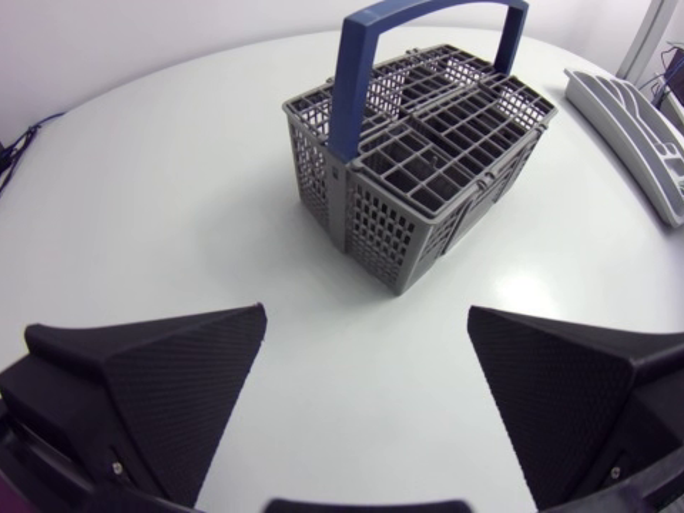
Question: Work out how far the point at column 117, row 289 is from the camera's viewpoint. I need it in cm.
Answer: 27.5 centimetres.

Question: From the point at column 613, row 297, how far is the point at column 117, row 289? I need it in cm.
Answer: 53.7 centimetres.

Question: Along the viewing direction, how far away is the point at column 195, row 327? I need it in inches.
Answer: 2.8 inches.

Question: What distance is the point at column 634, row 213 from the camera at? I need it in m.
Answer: 0.328 metres.

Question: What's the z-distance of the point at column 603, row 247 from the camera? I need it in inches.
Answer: 11.8 inches.

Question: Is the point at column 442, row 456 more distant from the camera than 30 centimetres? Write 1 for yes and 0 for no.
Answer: 0

